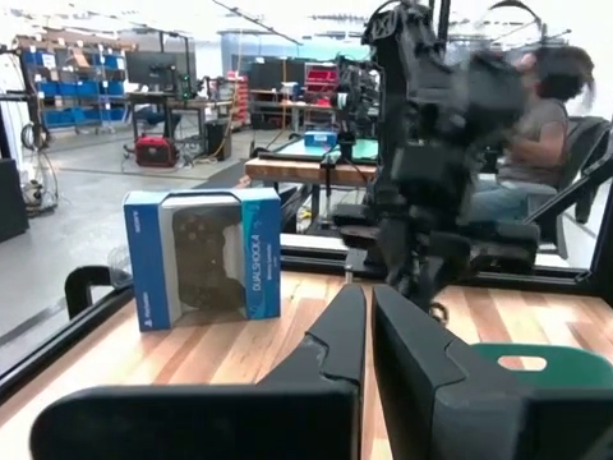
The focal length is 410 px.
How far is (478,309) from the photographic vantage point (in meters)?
0.58

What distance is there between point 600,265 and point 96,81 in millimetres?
5700

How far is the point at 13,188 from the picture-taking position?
9.350 feet

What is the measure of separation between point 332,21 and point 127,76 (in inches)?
93.72

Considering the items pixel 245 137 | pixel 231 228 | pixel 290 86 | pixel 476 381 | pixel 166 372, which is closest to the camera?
pixel 476 381

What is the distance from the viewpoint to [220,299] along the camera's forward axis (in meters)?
0.56

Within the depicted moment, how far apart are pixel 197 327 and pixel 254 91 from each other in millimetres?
4571

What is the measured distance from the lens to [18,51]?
3714 millimetres

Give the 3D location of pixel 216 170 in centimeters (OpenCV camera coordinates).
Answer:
(-93.0, -62.3, 442.9)

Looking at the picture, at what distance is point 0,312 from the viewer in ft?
6.52

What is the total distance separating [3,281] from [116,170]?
2.54 meters

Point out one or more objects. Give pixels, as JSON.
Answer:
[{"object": "person", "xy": [547, 109]}]

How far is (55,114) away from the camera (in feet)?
16.75

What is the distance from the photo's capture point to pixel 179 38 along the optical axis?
479.4 cm

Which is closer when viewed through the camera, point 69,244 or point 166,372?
point 166,372

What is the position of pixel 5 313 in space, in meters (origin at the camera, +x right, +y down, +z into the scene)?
(-1.369, 0.383, 1.988)

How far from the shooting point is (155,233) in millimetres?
498
